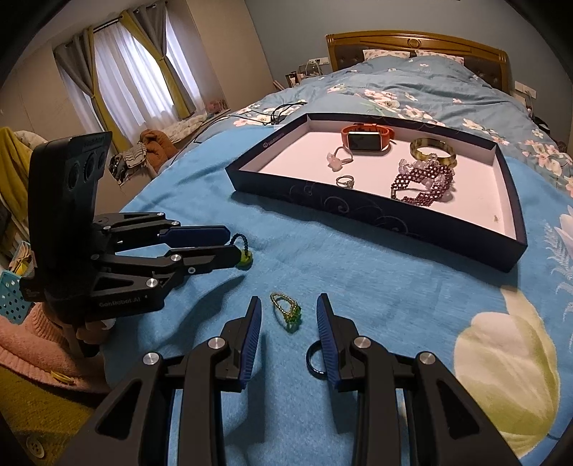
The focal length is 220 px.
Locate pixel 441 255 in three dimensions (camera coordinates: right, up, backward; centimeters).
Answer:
(11.1, -0.5, -13.2)

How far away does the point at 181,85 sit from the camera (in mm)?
1750

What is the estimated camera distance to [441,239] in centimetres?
13.0

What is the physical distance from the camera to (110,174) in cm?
135.9

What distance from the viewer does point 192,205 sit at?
0.262m

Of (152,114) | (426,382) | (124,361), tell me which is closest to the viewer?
(426,382)

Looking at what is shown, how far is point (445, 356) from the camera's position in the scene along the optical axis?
3.57 inches

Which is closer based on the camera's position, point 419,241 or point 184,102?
point 419,241

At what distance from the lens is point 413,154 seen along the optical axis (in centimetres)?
21.2

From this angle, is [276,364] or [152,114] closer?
[276,364]

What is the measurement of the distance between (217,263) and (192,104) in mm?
2686

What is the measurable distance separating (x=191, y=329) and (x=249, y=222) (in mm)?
113

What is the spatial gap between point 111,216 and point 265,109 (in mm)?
1024

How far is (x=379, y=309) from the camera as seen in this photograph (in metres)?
0.124

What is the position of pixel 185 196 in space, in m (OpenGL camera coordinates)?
(-0.147, 0.075, -0.286)

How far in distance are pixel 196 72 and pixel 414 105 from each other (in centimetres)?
251.1

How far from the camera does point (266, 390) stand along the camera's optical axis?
0.356 feet
